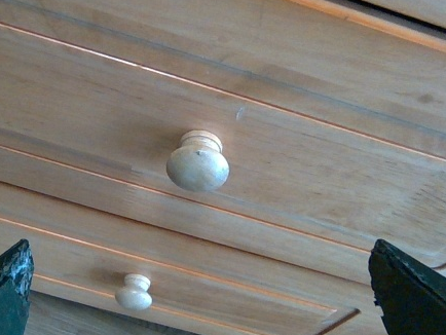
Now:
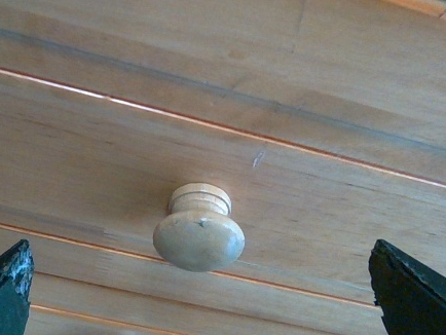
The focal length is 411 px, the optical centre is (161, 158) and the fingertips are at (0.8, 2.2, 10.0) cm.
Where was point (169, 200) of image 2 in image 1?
[179, 142]
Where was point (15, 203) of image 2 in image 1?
[70, 144]
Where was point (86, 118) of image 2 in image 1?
[125, 80]
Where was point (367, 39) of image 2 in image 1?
[303, 31]
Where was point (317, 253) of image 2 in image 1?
[286, 191]
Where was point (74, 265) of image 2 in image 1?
[106, 198]
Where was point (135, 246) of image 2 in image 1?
[153, 181]
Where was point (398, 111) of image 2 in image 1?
[329, 80]
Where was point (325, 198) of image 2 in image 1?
[288, 145]
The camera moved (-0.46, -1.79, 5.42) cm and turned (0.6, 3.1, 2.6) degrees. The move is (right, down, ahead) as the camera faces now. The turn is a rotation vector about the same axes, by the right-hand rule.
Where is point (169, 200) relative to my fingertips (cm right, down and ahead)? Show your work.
In image 1: (179, 142)
Lens distortion: small
Without the rotation = (179, 142) rotated by (-0.6, -3.1, -2.6) degrees = (156, 146)
Shift in y = 146 − 200 = -54 px
Pixels from centre = 146 − 158 = -12 px
Depth = (focal length × move down − pixels from centre × move ahead) ÷ shift = (411 × (-1.79) − (-12) × 5.42) ÷ (-54) = (-735.69 − (-65.04)) ÷ (-54) = -670.65 ÷ (-54) = 12.4 cm
Right of the camera = (x − centre x) × depth ÷ focal length = (169 − 161) × 12.4 ÷ 411 = 0.2 cm
Down from the camera = (y − centre y) × depth ÷ focal length = (200 − 158) × 12.4 ÷ 411 = 1.3 cm
Offset = (right, down, depth) − fingertips = (0.2, 1.3, 12.4) − (0.8, 2.2, 10.0) = (-0.6, -0.9, 2.4) cm
Between the fingers? no
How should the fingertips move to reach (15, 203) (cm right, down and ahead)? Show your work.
In image 1: (70, 144)
Lens distortion: small
Without the rotation = (70, 144) rotated by (-0.6, -3.1, -2.6) degrees = (46, 153)
Shift in y = 153 − 203 = -50 px
Pixels from centre = 153 − 158 = -5 px
Depth = (focal length × move down − pixels from centre × move ahead) ÷ shift = (411 × (-1.79) − (-5) × 5.42) ÷ (-50) = (-735.69 − (-27.1)) ÷ (-50) = -708.59 ÷ (-50) = 14.2 cm
Right of the camera = (x − centre x) × depth ÷ focal length = (15 − 161) × 14.2 ÷ 411 = -5.0 cm
Down from the camera = (y − centre y) × depth ÷ focal length = (203 − 158) × 14.2 ÷ 411 = 1.6 cm
Offset = (right, down, depth) − fingertips = (-5.0, 1.6, 14.2) − (0.8, 2.2, 10.0) = (-5.8, -0.6, 4.2) cm
Between the fingers? no
